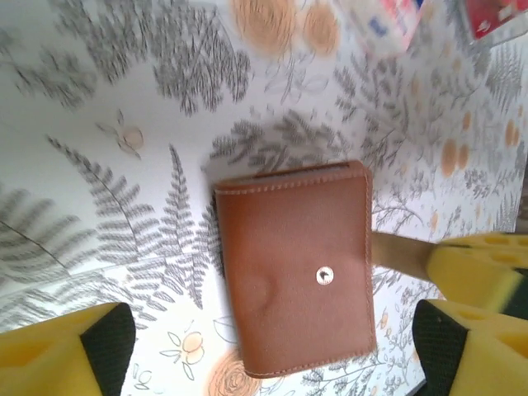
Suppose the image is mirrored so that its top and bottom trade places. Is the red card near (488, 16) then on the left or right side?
right
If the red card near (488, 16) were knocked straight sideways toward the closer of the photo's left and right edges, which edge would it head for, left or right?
right
